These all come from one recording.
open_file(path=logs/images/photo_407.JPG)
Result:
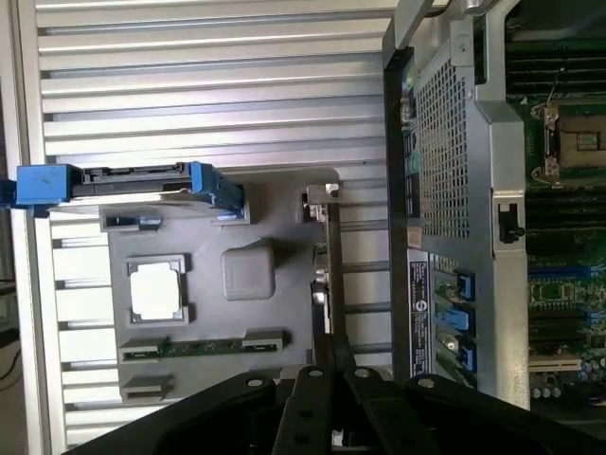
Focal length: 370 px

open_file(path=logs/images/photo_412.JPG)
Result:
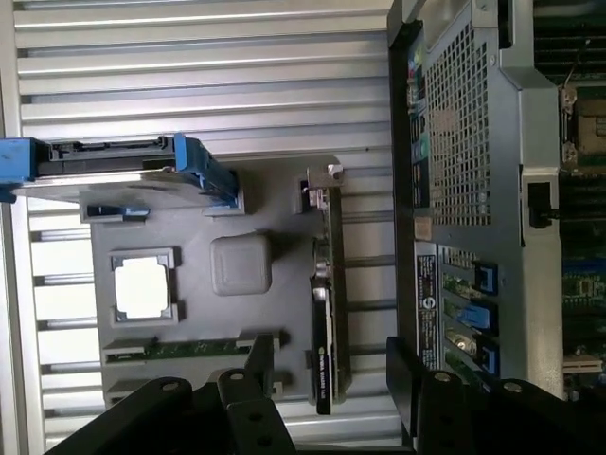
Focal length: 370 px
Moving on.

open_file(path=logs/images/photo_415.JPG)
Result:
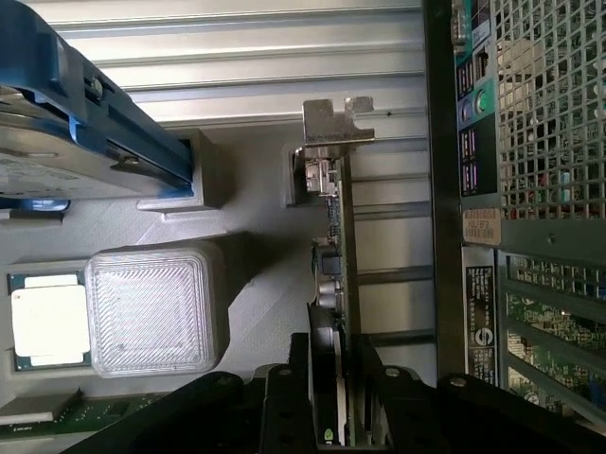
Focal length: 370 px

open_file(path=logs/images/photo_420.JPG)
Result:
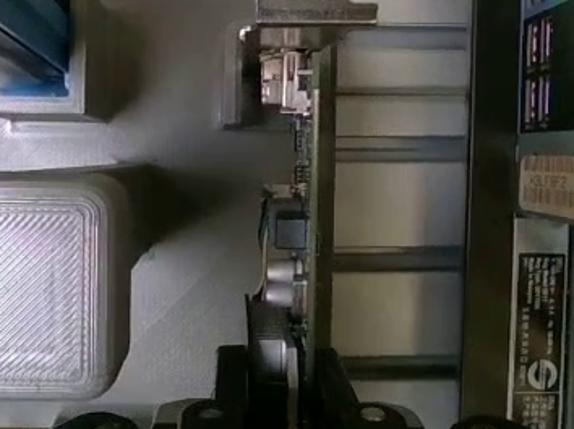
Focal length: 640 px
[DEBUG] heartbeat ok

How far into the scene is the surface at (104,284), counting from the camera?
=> 8.0 centimetres
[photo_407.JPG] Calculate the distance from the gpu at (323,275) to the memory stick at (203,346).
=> 13.8 centimetres
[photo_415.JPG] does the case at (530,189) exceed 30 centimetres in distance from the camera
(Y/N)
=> N
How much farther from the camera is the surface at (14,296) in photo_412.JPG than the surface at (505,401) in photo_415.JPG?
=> 23.8 centimetres
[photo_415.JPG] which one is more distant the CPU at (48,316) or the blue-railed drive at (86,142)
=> the CPU
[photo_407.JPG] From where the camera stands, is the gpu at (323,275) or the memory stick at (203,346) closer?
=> the gpu
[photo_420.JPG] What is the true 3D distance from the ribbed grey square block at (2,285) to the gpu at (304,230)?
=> 8.2 centimetres
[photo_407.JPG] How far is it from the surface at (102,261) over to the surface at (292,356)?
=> 20.1 centimetres
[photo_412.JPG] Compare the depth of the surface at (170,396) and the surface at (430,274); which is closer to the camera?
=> the surface at (170,396)
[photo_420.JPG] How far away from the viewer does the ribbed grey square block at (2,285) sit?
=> 7.6 centimetres
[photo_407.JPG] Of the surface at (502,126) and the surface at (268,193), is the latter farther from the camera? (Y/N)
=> Y
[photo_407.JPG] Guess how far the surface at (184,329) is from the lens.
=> 34.4 centimetres
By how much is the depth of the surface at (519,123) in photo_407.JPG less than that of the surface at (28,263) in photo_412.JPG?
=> 14.5 centimetres
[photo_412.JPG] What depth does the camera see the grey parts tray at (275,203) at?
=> 32.0 centimetres
